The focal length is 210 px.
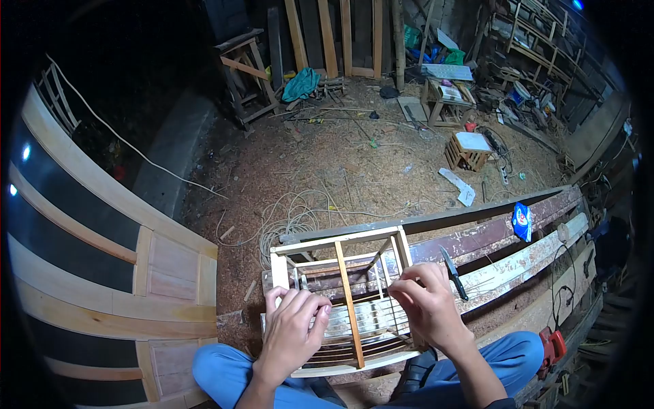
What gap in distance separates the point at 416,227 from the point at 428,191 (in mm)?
747

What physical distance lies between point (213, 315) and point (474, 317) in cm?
153.7

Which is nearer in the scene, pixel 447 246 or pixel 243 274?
pixel 447 246

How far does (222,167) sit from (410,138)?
1670 millimetres

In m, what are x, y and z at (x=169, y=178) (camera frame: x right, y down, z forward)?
(-1.612, -0.290, 1.659)

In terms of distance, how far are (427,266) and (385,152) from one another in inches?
56.13

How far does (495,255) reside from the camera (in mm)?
1051

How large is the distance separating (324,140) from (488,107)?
177.2 centimetres

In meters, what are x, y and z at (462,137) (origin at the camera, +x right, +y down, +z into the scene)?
(0.973, -0.505, 1.231)

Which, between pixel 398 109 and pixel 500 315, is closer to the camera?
pixel 500 315

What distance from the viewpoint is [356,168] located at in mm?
1491

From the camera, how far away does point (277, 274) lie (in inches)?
12.18

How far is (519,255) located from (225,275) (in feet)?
5.289

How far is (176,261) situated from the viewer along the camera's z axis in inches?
34.91

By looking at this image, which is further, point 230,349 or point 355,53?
point 355,53

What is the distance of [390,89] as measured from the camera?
1.857m

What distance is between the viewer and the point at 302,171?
1527mm

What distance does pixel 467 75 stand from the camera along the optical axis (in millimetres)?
1696

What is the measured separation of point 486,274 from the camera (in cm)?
57.8

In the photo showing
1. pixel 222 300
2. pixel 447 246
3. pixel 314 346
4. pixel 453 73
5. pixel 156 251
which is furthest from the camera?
pixel 453 73

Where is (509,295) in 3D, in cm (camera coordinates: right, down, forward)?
(106.5, 51.8, 79.3)

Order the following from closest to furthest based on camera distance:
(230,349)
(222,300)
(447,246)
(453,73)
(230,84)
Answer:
1. (230,349)
2. (447,246)
3. (222,300)
4. (230,84)
5. (453,73)

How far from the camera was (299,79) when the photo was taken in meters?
1.795
